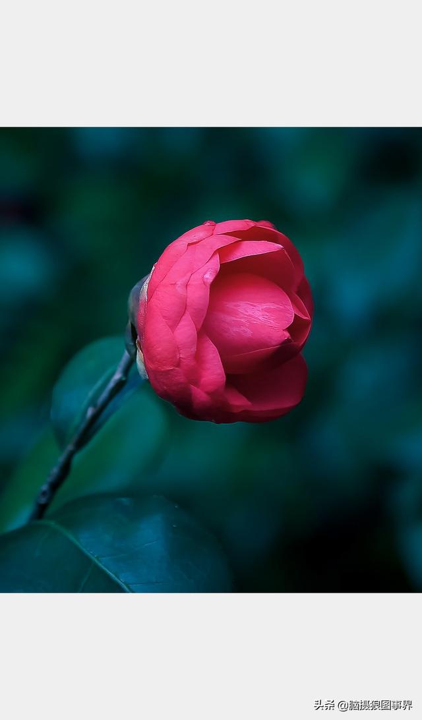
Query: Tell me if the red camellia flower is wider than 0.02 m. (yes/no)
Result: yes
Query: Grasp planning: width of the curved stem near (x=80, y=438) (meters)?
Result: 0.003
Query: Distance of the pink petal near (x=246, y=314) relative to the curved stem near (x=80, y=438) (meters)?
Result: 0.076
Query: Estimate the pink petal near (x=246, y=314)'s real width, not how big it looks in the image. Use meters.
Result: 0.021
